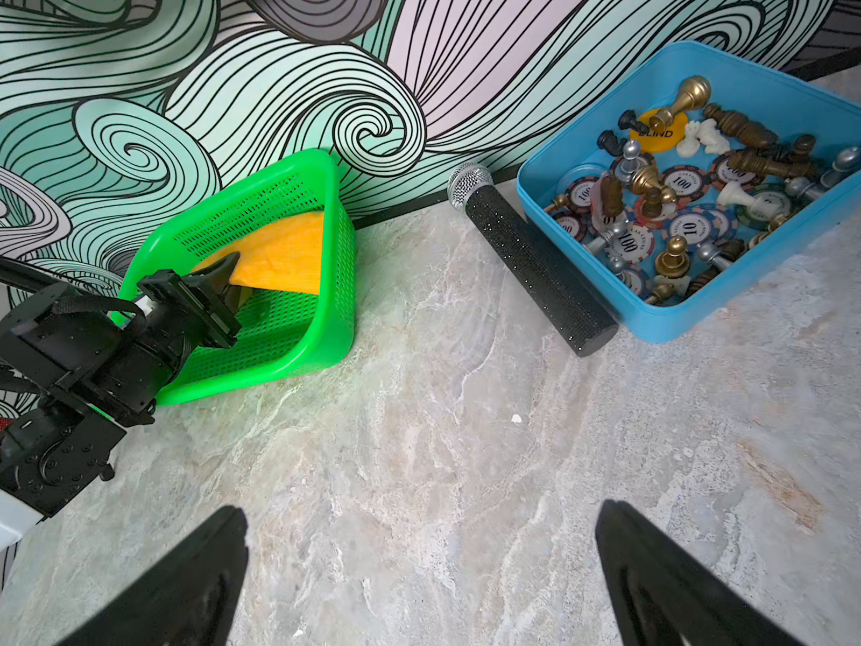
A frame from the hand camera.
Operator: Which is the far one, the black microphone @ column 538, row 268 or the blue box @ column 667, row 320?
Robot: the black microphone
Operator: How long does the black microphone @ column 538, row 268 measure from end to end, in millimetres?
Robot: 215 millimetres
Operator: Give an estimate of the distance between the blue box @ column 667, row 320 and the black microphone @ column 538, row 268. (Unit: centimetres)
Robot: 10.0 centimetres
